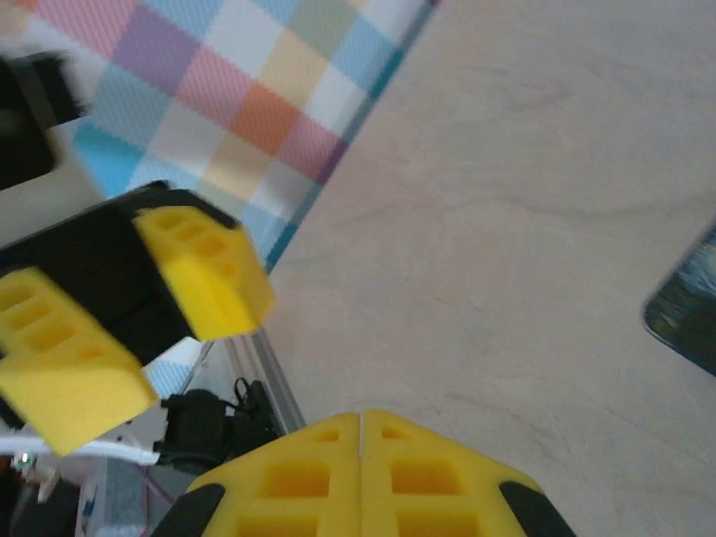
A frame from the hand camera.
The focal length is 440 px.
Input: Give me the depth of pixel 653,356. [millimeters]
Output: About 294 mm.
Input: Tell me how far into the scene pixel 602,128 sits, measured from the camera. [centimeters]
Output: About 38.3 cm.
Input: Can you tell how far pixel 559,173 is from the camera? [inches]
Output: About 15.7 in.
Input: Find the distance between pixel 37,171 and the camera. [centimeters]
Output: About 15.4 cm.
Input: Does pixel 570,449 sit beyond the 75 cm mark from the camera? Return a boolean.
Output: False
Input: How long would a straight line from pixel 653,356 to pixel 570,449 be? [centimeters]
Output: About 8.7 cm.
